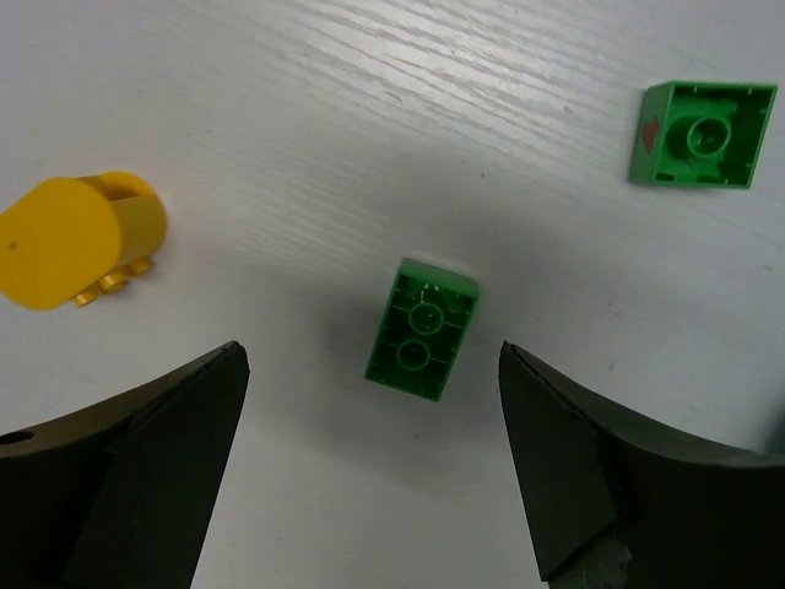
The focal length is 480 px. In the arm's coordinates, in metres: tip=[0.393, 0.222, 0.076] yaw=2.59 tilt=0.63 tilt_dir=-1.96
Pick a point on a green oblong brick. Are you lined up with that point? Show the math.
Green oblong brick: at (420, 328)
Where the gripper would land if it went straight down: (388, 317)
Offset right in the picture ≈ 0.012 m
Offset up in the picture ≈ -0.003 m
Picture right, in the arm's axes = (cos(yaw), sin(yaw)) = (cos(2.59), sin(2.59)) = (-0.852, 0.524)
Picture up, in the arm's axes = (-sin(yaw), cos(yaw)) = (-0.524, -0.852)
Move = offset right × picture right + offset up × picture up = 0.012 × (-0.852, 0.524) + (-0.003) × (-0.524, -0.852) = (-0.009, 0.009) m
Goal = tip + move = (0.393, 0.222) + (-0.009, 0.009) = (0.384, 0.231) m
Length of the move = √((-0.009)² + 0.009²) = 0.013 m
Lined up (within 0.02 m)? 0.013 < 0.02, so yes
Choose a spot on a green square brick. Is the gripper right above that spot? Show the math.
Green square brick: at (700, 134)
Where the gripper would land if it went straight down: (388, 317)
Offset right in the picture ≈ 0.105 m
Offset up in the picture ≈ 0.068 m
Picture right, in the arm's axes = (cos(yaw), sin(yaw)) = (cos(2.59), sin(2.59)) = (-0.852, 0.524)
Picture up, in the arm's axes = (-sin(yaw), cos(yaw)) = (-0.524, -0.852)
Move = offset right × picture right + offset up × picture up = 0.105 × (-0.852, 0.524) + 0.068 × (-0.524, -0.852) = (-0.125, -0.003) m
Goal = tip + move = (0.393, 0.222) + (-0.125, -0.003) = (0.268, 0.219) m
Length of the move = √((-0.125)² + (-0.003)²) = 0.125 m
Lined up (within 0.02 m)? 0.125 ≥ 0.02, so no
